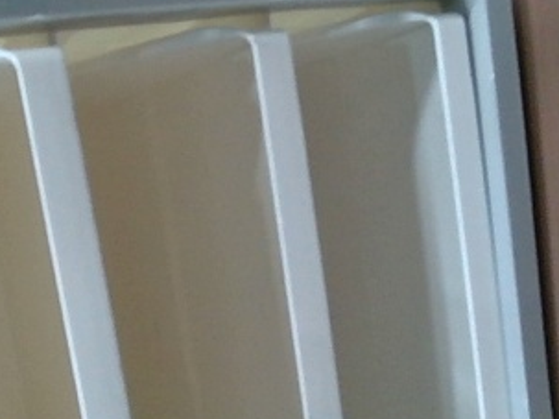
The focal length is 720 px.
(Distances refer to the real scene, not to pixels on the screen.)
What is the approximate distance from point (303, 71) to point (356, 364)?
13.1cm

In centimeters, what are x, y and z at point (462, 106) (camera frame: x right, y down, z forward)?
(6.1, -3.4, 24.3)

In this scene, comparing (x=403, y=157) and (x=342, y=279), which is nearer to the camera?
(x=403, y=157)

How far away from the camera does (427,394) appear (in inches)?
11.17

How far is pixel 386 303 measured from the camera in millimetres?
297

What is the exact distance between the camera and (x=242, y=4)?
0.20 meters

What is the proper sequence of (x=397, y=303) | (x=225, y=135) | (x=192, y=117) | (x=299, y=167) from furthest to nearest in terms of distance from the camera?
(x=397, y=303)
(x=192, y=117)
(x=225, y=135)
(x=299, y=167)

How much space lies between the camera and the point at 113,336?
0.18 meters

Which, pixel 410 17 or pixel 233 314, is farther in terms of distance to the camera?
pixel 233 314

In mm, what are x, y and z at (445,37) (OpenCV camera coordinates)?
(54, -56, 238)

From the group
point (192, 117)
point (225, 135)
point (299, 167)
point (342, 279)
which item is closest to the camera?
point (299, 167)

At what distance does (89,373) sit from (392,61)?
5.97 inches

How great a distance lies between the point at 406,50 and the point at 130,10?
10.7 cm

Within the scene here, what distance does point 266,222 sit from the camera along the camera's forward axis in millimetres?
221

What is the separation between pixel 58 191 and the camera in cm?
17.6

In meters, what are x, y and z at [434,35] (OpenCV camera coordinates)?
(0.051, -0.057, 0.239)

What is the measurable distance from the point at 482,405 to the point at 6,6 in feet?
0.65

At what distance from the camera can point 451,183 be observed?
0.820 ft

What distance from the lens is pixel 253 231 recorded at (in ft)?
0.76

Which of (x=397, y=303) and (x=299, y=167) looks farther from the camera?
(x=397, y=303)

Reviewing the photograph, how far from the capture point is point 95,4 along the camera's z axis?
178mm

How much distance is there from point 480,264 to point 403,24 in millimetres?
84

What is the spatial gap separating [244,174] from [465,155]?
0.247 feet
